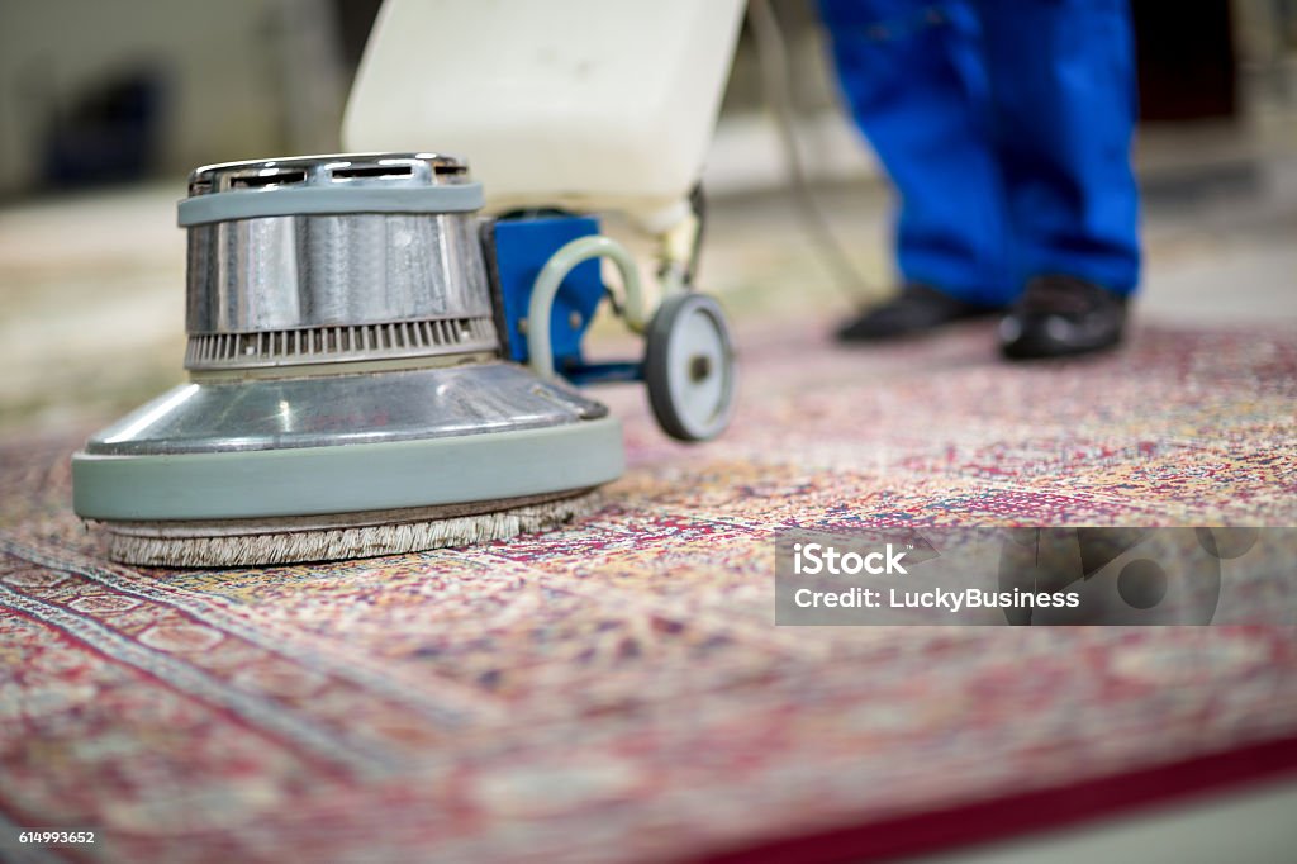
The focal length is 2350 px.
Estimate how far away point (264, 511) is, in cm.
173.3
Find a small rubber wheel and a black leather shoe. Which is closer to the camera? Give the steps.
Small rubber wheel: pixel (690, 368), depth ≈ 200.7 cm
Black leather shoe: pixel (910, 316), depth ≈ 291.5 cm
Compare the depths: 200.7 < 291.5
Closer: small rubber wheel
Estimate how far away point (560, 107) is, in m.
1.974
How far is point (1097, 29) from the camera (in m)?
2.568
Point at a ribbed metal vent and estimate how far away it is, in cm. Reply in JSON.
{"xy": [340, 343], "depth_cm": 179.7}
